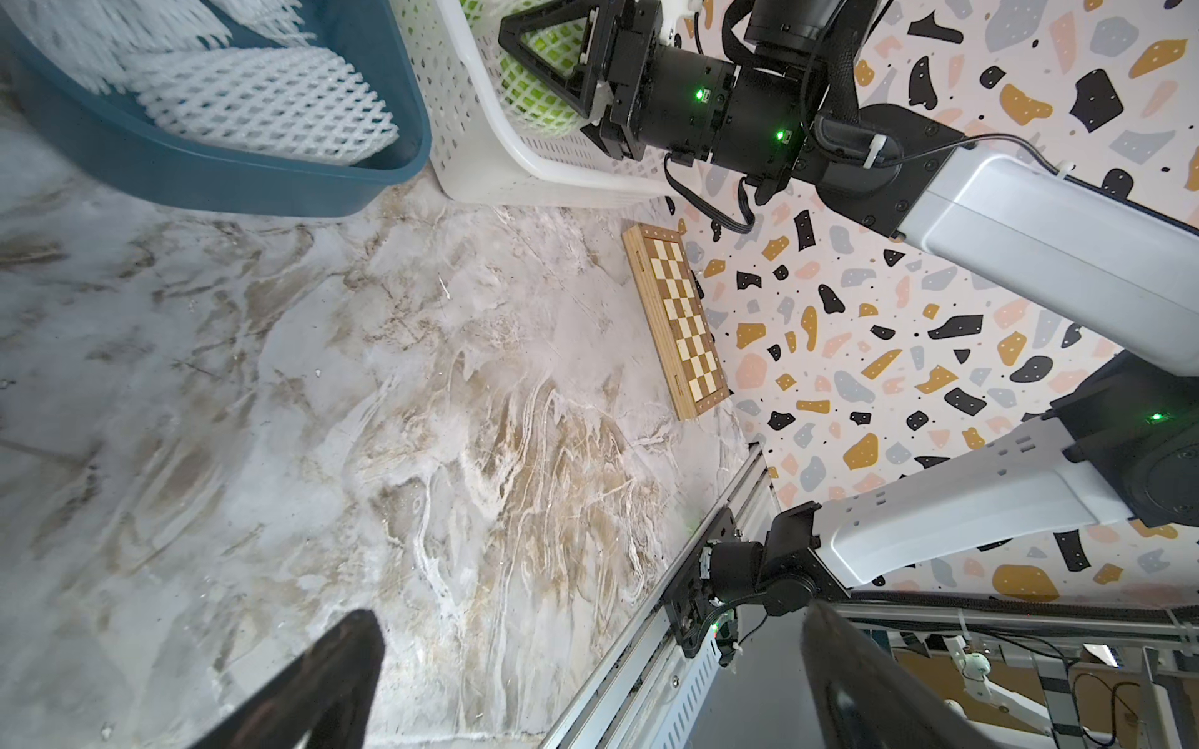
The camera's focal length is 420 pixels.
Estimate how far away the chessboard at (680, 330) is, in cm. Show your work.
True size ≈ 23.4 cm
Opposite edges: (648, 226), (705, 410)
Size in the image = √((705 - 648)² + (410 - 226)²) = 193 px
Distance = focal length × true size / size in the image = 420 × 23.4 / 193 = 50.9 cm
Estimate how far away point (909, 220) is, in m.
0.25
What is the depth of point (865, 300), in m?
0.62
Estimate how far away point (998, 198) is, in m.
0.23
